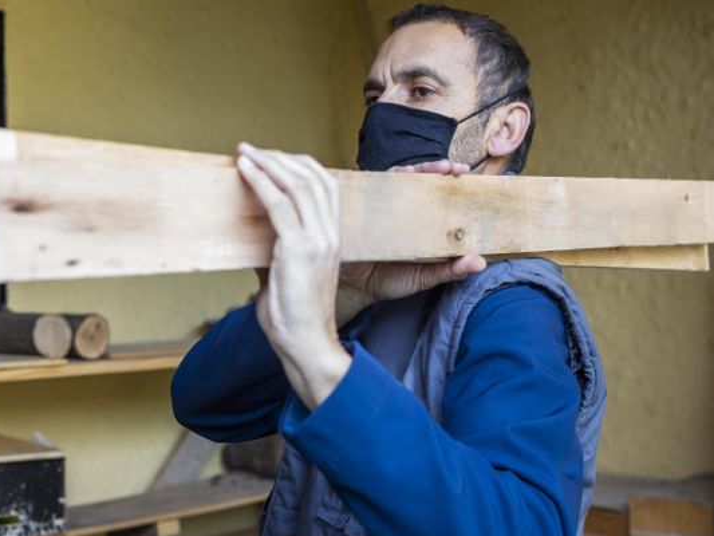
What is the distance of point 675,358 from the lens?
3.53 m

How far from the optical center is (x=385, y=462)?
100 centimetres

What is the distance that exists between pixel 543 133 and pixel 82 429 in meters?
1.79

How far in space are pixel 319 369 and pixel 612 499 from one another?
2.59 metres

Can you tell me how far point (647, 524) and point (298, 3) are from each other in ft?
7.39

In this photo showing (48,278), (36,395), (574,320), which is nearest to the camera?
(48,278)

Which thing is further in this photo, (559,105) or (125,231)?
(559,105)

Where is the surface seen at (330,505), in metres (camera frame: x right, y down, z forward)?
(-0.03, 0.28, 1.37)

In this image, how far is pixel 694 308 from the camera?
3475 millimetres

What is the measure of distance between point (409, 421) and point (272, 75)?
10.8ft

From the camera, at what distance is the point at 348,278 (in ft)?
4.50

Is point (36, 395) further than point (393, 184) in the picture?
Yes

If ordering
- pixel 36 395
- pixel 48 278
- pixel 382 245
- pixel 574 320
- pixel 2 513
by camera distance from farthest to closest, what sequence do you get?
1. pixel 36 395
2. pixel 2 513
3. pixel 574 320
4. pixel 382 245
5. pixel 48 278

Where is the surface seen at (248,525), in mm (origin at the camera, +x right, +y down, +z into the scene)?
(-397, 944, 4208)

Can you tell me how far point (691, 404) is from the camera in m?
3.49

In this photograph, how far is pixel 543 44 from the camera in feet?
12.7

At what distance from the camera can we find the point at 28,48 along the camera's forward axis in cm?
341

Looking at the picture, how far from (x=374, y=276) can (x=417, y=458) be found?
38 centimetres

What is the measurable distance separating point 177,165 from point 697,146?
9.20ft

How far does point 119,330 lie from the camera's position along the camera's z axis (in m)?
3.74

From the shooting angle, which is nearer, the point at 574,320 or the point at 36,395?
the point at 574,320

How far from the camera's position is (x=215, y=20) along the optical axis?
13.0 ft

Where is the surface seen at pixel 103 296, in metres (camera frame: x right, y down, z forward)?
(-0.81, 0.09, 3.67)
